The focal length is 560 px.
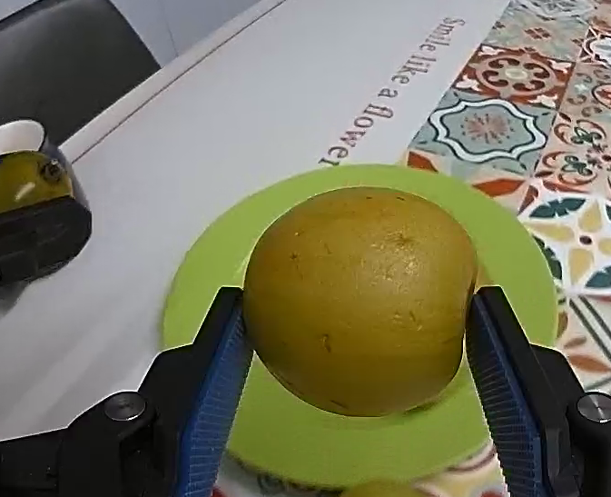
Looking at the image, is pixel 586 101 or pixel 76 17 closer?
pixel 586 101

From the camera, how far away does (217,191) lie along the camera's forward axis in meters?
0.415

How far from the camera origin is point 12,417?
0.984 ft

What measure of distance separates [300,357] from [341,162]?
0.326 metres

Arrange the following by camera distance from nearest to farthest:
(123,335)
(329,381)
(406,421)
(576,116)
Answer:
(329,381) → (406,421) → (123,335) → (576,116)

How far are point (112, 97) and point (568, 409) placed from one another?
57.6 cm

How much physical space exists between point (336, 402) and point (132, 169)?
15.17 inches

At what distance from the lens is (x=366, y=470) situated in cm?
24.0

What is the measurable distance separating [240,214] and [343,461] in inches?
6.99

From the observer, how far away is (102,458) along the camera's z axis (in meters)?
0.067

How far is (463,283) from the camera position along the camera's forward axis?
10.2cm

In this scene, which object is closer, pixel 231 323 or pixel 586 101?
pixel 231 323

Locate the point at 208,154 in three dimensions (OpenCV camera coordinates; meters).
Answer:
(-0.080, -0.075, 0.448)

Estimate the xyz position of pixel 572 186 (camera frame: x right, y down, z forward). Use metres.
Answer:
(0.186, -0.039, 0.359)

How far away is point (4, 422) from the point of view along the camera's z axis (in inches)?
11.70

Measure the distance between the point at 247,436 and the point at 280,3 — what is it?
0.545 metres

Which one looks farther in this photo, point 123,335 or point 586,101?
point 586,101

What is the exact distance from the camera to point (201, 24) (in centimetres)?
120.9

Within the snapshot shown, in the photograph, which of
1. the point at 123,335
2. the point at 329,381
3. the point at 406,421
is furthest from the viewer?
the point at 123,335

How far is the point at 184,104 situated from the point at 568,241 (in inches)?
14.04

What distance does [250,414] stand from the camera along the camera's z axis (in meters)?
0.271

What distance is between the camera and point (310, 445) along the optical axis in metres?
0.255

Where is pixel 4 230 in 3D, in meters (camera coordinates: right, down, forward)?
(-0.076, -0.002, 0.127)
